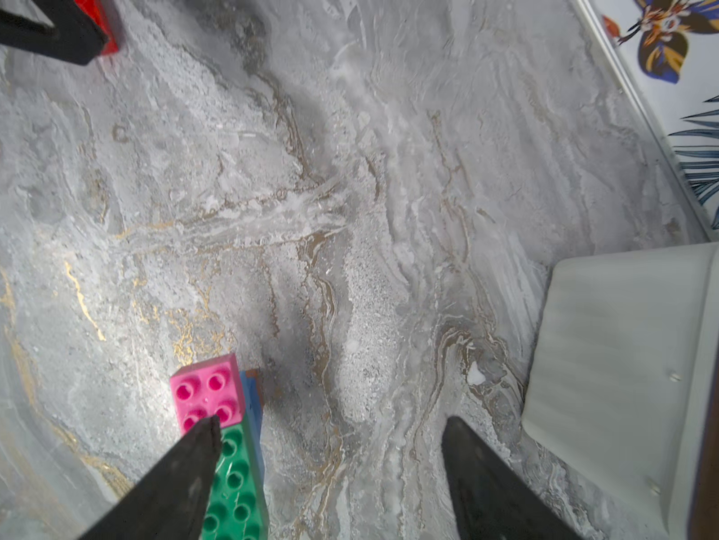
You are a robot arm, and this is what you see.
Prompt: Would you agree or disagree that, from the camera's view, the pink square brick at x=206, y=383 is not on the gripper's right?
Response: agree

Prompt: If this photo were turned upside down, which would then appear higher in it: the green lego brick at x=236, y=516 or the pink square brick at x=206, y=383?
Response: the green lego brick

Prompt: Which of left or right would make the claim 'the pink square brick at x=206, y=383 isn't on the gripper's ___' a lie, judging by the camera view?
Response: left

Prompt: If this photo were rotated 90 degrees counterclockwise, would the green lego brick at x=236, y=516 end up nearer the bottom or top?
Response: bottom

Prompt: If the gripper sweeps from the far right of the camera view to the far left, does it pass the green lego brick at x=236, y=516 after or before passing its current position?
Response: after

